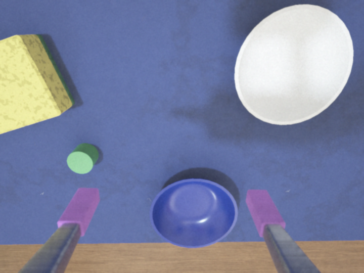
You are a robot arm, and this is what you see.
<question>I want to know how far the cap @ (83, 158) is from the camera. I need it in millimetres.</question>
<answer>249 millimetres</answer>
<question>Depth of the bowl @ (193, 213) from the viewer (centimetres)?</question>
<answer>30.0 centimetres</answer>
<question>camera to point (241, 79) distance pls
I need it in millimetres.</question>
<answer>224 millimetres</answer>
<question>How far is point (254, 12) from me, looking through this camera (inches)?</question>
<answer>8.5 inches</answer>
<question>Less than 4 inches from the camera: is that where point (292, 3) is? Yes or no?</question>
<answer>no</answer>
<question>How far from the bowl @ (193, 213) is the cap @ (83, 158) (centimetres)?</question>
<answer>14.5 centimetres</answer>
